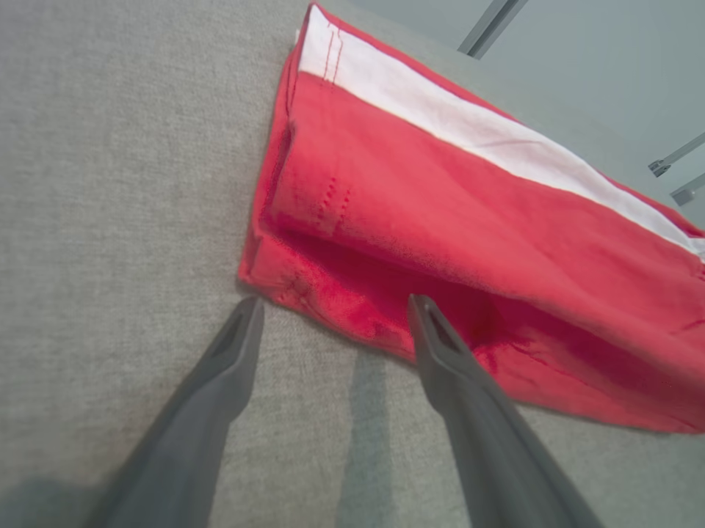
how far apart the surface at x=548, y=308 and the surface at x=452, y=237 0.037 m
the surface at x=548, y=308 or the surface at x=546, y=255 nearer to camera The surface at x=548, y=308 is the nearer one.
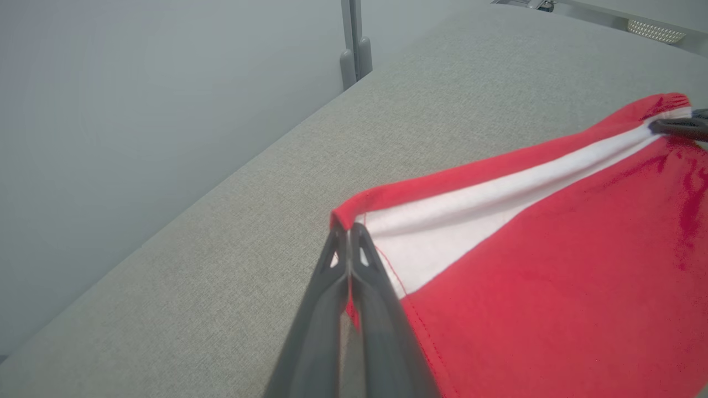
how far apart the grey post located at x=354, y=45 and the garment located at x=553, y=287 0.682 m
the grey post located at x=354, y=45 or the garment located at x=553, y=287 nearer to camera The garment is the nearer one.
